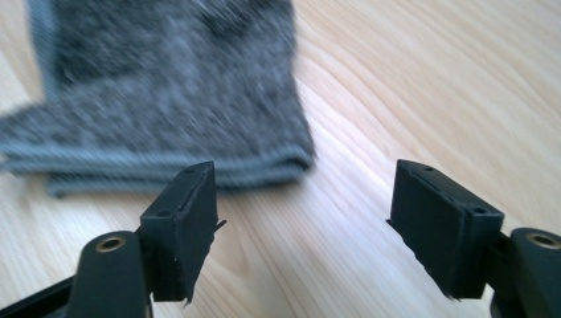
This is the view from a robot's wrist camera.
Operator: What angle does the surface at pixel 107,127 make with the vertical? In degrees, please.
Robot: 83
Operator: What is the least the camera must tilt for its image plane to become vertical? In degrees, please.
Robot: 64
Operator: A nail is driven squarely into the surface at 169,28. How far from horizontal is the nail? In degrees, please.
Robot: 76
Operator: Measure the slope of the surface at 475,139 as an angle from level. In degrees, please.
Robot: 0
